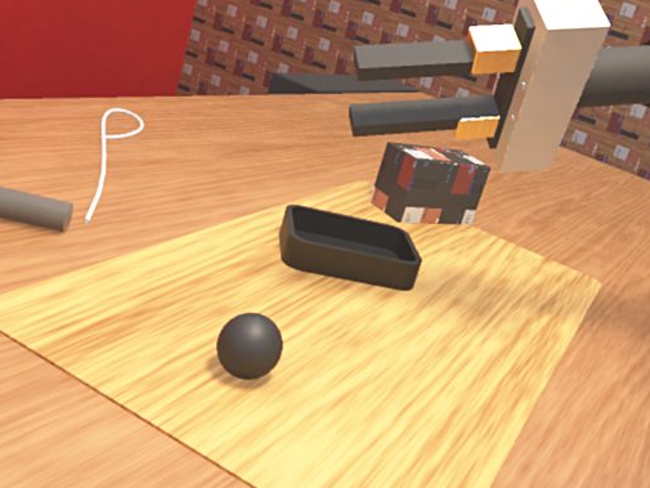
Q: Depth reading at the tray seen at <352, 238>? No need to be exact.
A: ~77 cm.
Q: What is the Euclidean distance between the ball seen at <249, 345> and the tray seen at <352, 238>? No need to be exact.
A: ~31 cm.
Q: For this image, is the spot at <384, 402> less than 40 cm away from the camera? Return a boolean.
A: False
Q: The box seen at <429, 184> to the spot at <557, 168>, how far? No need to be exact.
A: ~66 cm.
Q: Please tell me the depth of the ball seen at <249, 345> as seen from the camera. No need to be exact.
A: ~48 cm.
